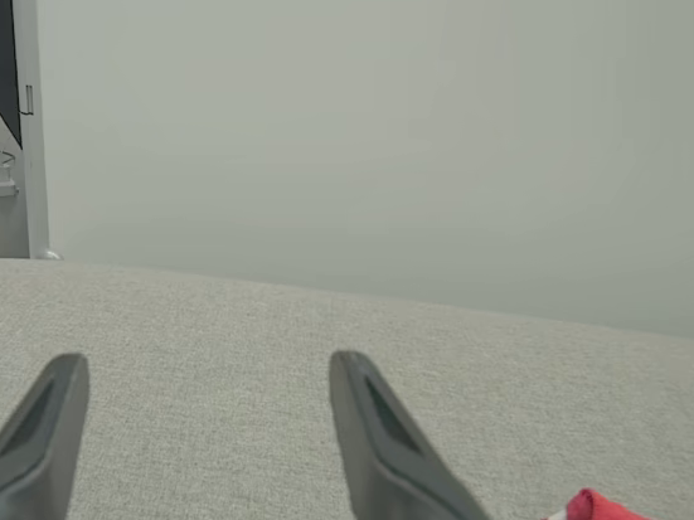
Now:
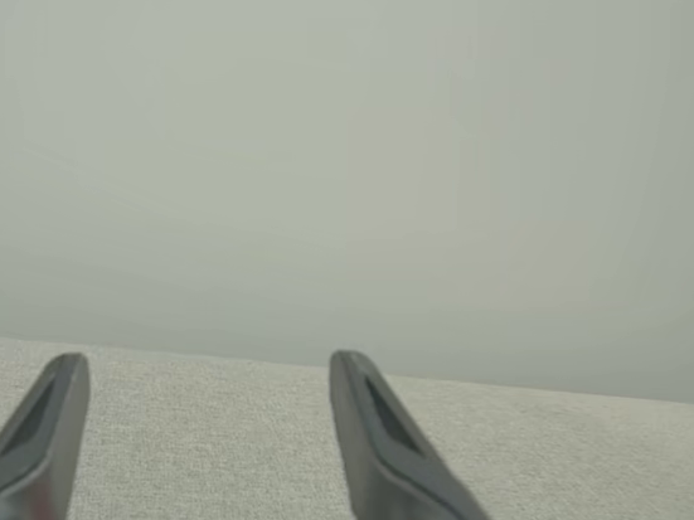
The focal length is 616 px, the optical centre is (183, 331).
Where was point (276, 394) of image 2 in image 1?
[494, 334]
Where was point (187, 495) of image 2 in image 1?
[420, 410]
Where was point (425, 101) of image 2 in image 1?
[659, 40]
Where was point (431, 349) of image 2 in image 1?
[647, 310]
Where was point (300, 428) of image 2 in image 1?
[524, 364]
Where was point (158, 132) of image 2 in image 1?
[364, 85]
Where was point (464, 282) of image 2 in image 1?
[691, 238]
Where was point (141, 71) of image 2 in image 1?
[352, 25]
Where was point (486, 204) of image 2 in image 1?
out of view
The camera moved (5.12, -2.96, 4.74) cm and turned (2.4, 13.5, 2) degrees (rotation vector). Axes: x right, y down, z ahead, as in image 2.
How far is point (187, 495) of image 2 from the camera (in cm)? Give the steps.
Match in image 1: (420, 410)
Lens distortion: small
With the camera's turn undone = (420, 410) rotated by (-2.4, -13.5, -2) degrees = (268, 426)
Shift in x = 268 − 187 = 81 px
Pixels from centre = 268 − 183 = 85 px
Depth = (focal length × move right − pixels from centre × move ahead) ÷ shift = (616 × 5.12 − 85 × 4.74) ÷ 81 = (3153.92 − 402.9) ÷ 81 = 2751.02 ÷ 81 = 34.0 cm
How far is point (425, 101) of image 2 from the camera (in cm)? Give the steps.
Match in image 1: (659, 40)
Lens distortion: too large to triangulate
Estimated depth ≈ 61.6 cm
